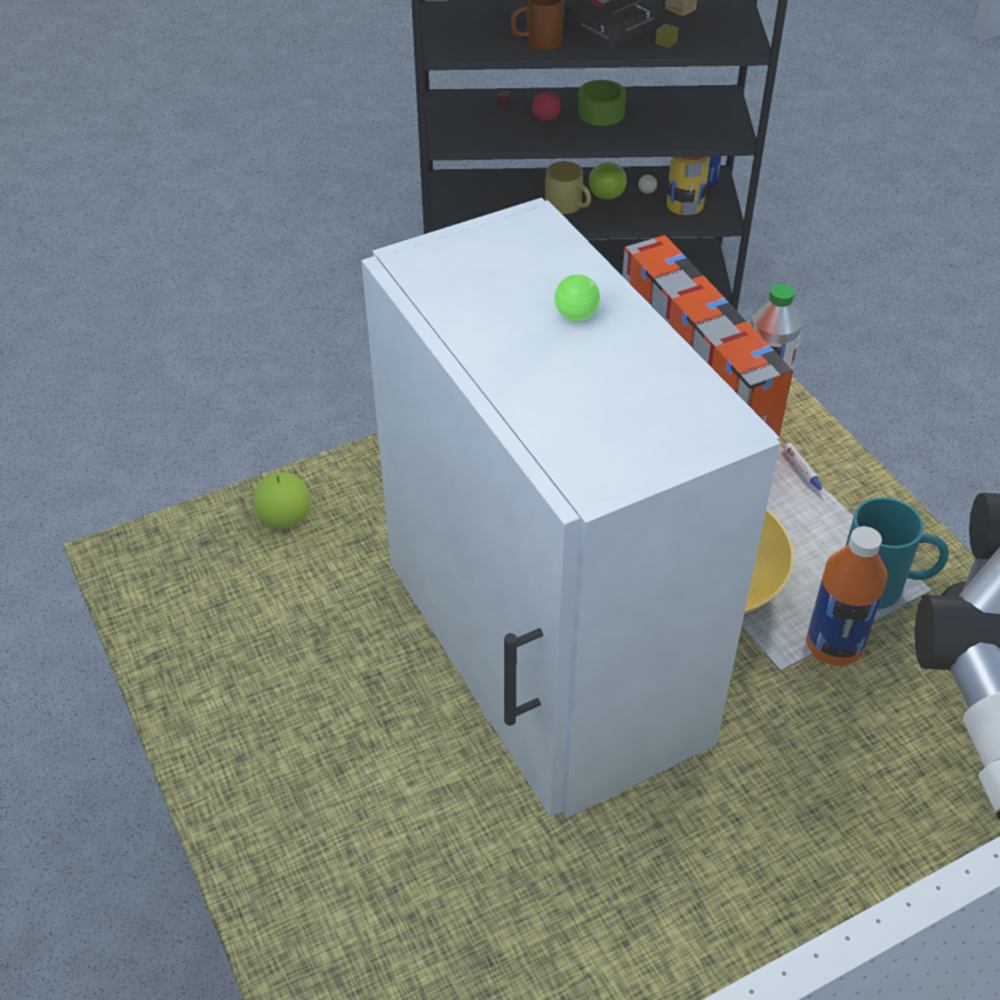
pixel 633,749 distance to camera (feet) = 4
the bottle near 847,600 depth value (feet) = 4
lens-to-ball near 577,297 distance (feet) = 4
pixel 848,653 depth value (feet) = 5
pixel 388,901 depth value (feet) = 4
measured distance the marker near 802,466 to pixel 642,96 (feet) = 5
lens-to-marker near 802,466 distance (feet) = 5
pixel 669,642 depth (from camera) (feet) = 4
